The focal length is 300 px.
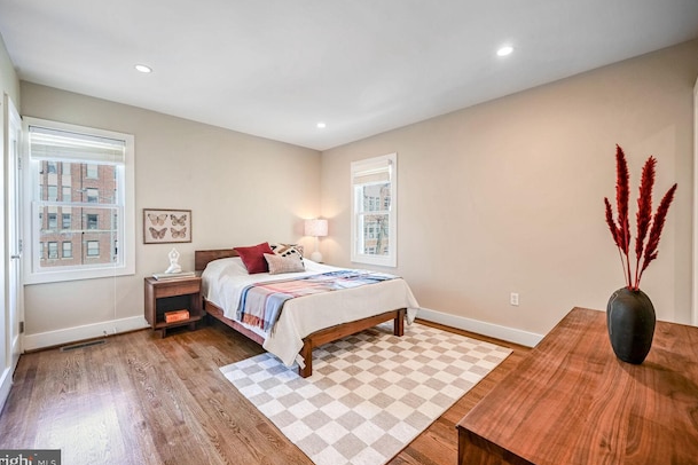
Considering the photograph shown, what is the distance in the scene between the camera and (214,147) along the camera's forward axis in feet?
13.7

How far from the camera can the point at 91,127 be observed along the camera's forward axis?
327 centimetres

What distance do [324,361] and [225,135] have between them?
130 inches

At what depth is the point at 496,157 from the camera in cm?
331

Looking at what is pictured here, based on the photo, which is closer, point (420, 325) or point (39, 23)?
point (39, 23)

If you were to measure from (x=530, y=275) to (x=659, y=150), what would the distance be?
1430 mm

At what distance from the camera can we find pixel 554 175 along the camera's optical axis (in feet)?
9.62

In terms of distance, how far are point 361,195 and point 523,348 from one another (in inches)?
119

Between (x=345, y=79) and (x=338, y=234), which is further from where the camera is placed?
(x=338, y=234)

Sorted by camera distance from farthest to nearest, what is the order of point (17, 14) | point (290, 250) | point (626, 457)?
point (290, 250), point (17, 14), point (626, 457)

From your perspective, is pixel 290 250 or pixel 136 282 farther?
pixel 290 250

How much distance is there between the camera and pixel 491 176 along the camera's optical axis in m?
3.36

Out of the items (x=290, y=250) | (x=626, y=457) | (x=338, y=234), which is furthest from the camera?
(x=338, y=234)

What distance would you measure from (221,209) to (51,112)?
75.8 inches

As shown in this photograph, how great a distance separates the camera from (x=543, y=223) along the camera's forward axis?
3.00m

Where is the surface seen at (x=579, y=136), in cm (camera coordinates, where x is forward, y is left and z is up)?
(278, -211, 88)

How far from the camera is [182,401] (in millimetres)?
2163

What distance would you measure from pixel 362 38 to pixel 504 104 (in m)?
1.85

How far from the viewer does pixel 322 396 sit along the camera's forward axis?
222cm

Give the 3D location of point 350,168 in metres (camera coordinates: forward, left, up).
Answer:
(4.98, -0.02, 1.05)

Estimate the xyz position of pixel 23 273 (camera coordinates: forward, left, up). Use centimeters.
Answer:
(290, 312, -39)

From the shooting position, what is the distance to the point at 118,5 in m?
1.93

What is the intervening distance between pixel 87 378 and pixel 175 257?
1.52m
